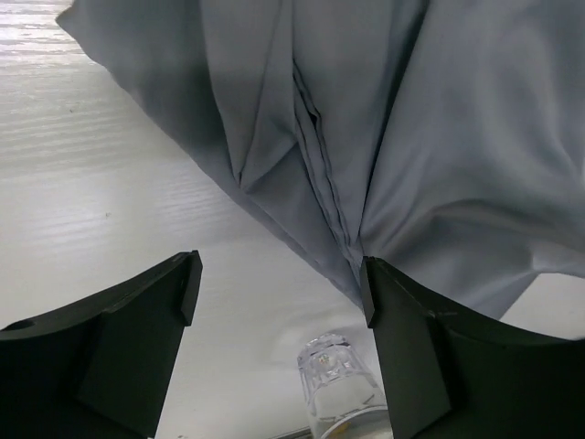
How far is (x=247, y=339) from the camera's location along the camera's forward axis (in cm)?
26.4

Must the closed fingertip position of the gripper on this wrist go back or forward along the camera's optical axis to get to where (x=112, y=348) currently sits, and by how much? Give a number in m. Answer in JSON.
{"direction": "back", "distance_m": 0.064}

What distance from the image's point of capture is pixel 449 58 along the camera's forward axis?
0.189 meters

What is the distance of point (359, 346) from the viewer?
306 mm

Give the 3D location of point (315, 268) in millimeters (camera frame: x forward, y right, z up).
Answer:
(239, 15, -30)

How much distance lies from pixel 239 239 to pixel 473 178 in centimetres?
15.9

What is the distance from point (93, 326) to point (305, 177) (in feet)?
0.474

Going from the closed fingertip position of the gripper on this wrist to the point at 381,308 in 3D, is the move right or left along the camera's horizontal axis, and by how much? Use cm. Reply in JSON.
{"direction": "right", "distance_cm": 3.7}

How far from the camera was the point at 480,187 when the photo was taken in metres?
0.245

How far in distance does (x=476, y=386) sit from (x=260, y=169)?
0.152 metres

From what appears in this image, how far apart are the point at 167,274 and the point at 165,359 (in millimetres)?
29

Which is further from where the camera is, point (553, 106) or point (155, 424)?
point (553, 106)

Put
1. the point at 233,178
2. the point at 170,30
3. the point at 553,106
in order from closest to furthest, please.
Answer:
1. the point at 170,30
2. the point at 233,178
3. the point at 553,106

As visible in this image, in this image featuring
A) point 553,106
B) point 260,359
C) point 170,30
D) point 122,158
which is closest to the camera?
point 170,30

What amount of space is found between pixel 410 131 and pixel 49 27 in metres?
0.177

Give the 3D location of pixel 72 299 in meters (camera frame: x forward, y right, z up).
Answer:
(0.207, -0.128, -0.045)

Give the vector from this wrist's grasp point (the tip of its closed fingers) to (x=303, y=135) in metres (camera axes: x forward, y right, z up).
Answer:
(0.034, 0.011, 0.061)

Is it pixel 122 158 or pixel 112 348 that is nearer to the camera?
pixel 112 348

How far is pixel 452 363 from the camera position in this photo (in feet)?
0.230

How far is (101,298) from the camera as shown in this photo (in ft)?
0.312

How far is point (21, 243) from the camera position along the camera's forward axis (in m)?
0.183

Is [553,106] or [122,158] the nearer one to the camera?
[122,158]

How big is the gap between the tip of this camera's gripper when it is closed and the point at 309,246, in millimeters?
81

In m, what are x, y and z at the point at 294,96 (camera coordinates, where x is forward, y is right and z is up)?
(0.173, 0.001, 0.061)

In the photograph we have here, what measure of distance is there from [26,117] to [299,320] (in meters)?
0.204

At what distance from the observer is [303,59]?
0.557ft

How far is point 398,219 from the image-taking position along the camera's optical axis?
0.782ft
